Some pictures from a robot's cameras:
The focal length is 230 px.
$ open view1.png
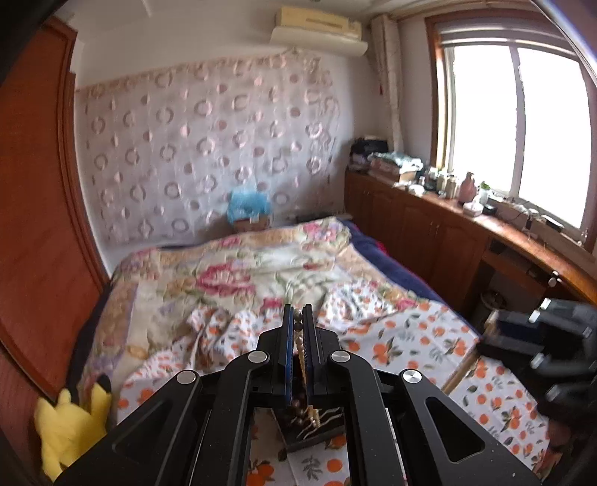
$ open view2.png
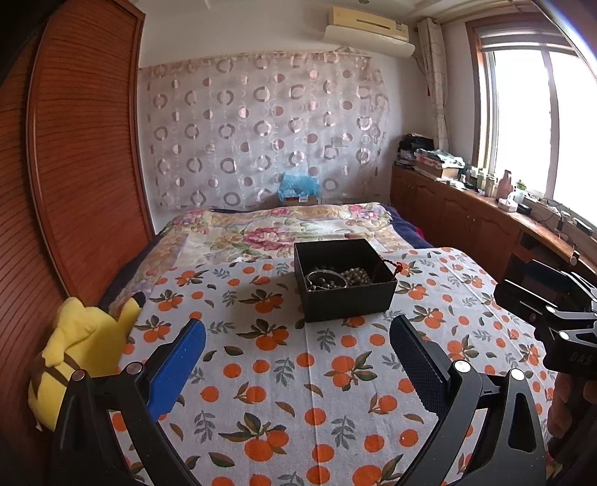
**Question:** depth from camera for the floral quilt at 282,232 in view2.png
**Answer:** 126.0 cm

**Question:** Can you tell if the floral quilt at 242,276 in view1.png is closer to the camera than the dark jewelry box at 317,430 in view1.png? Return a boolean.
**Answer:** false

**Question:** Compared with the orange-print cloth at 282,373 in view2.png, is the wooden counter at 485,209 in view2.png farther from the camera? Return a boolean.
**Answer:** true

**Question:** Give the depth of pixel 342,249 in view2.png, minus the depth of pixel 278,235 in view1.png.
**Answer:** -97.3 cm

